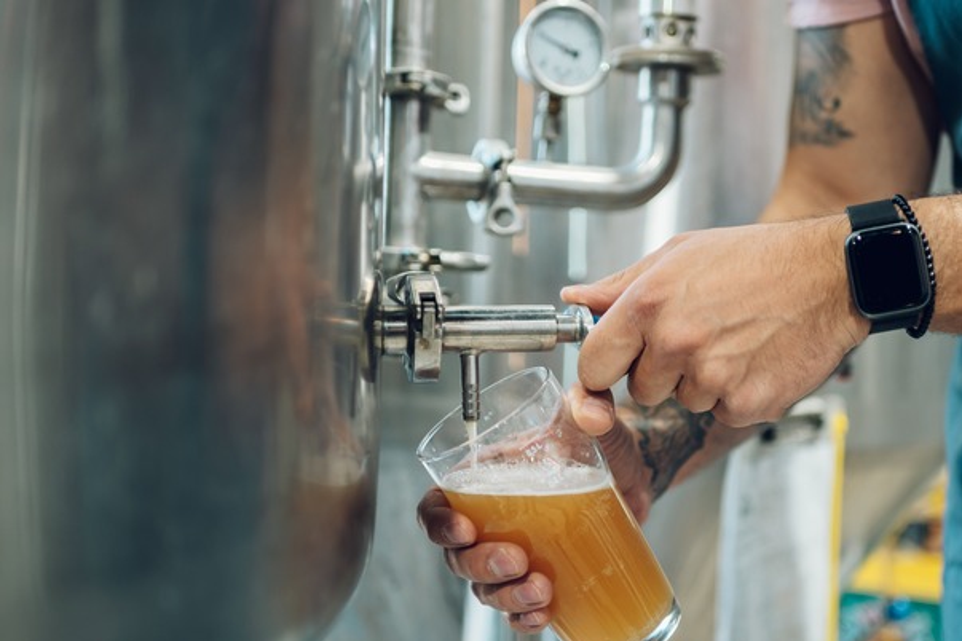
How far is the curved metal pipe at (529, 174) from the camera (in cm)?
113.1
